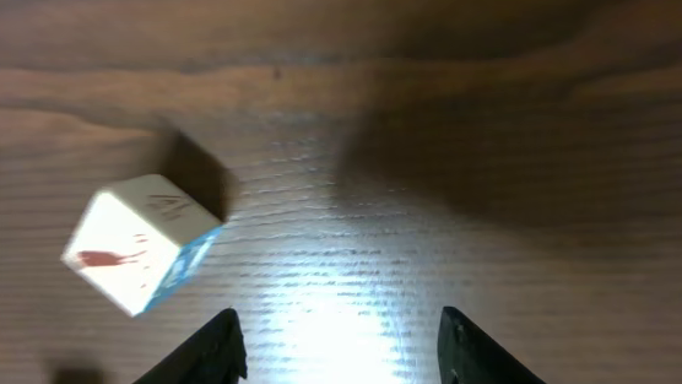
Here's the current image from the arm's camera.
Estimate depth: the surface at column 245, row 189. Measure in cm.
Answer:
14.0 centimeters
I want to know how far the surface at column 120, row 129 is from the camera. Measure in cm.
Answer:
14.5 centimeters
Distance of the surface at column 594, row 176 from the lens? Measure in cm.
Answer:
11.9 centimeters
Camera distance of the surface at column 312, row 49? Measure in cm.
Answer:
12.8 centimeters
